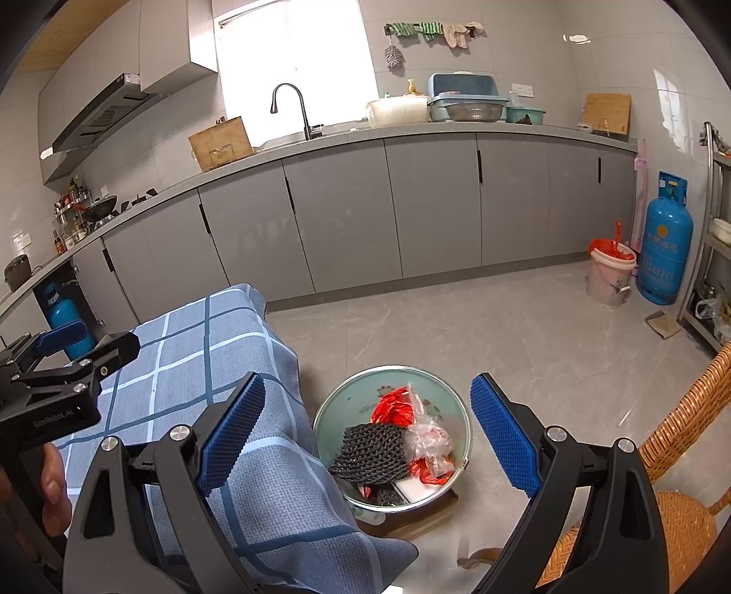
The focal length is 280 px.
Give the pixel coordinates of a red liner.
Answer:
[607, 247]

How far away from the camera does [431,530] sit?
0.479 m

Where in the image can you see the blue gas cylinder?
[665,247]

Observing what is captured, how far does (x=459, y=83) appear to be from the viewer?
1144 mm

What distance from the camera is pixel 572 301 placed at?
3.593ft

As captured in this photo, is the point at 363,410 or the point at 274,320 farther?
the point at 274,320

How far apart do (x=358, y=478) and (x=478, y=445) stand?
1.558 feet

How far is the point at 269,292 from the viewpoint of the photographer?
4.471 ft

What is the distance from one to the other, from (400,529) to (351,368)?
26.33 inches

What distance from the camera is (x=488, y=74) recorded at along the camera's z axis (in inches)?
49.32

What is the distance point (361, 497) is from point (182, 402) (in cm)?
29.4

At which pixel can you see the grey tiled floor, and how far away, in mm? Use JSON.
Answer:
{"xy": [480, 329], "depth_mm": 1080}

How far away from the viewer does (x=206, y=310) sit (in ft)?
1.673

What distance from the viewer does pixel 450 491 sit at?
428 mm

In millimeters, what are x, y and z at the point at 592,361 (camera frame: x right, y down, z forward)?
(851, 229, 788)

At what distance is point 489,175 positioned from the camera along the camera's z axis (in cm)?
110.1

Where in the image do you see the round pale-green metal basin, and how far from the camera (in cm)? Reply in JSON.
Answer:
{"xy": [338, 402], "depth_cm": 41.8}

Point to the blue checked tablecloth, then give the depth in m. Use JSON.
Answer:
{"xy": [219, 334], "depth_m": 0.425}

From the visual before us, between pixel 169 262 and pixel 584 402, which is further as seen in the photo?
pixel 169 262

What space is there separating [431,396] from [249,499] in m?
0.316

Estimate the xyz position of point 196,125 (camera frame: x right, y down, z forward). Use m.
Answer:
(-1.107, -1.146, 1.335)
